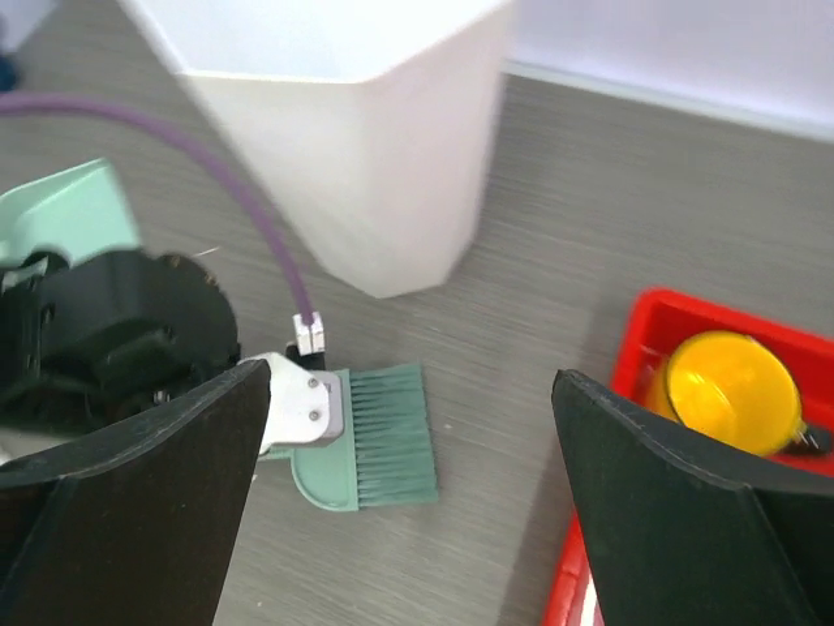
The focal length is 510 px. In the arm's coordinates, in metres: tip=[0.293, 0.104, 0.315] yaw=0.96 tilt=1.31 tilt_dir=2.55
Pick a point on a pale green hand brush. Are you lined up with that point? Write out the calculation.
Pale green hand brush: at (381, 463)
Where the gripper would land, going straight down: (449, 487)
Error right in the image: about -0.058 m
Error up in the image: about 0.019 m
Image right, in the arm's axes = (cos(yaw), sin(yaw)) = (cos(0.96), sin(0.96)) = (0.574, 0.819)
Image up, in the arm's axes = (-sin(yaw), cos(yaw)) = (-0.819, 0.574)
Move = error right * image right + error up * image up = -0.058 * (0.574, 0.819) + 0.019 * (-0.819, 0.574) = (-0.049, -0.037) m
New position = tip + move = (0.293, 0.104) + (-0.049, -0.037) = (0.244, 0.067) m
Length of the move = sqrt((-0.049)^2 + (-0.037)^2) = 0.061 m
Lined up (within 0.02 m)? 0.061 >= 0.02, so no
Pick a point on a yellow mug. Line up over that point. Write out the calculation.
Yellow mug: at (722, 385)
Where the gripper would land, going straight down: (449, 487)
Error right in the image: about 0.222 m
Error up in the image: about 0.072 m
Image right, in the arm's axes = (cos(yaw), sin(yaw)) = (cos(0.96), sin(0.96)) = (0.574, 0.819)
Image up, in the arm's axes = (-sin(yaw), cos(yaw)) = (-0.819, 0.574)
Move = error right * image right + error up * image up = 0.222 * (0.574, 0.819) + 0.072 * (-0.819, 0.574) = (0.068, 0.223) m
New position = tip + move = (0.293, 0.104) + (0.068, 0.223) = (0.361, 0.327) m
Length of the move = sqrt(0.068^2 + 0.223^2) = 0.233 m
Already lined up (within 0.02 m)? 0.233 >= 0.02, so no
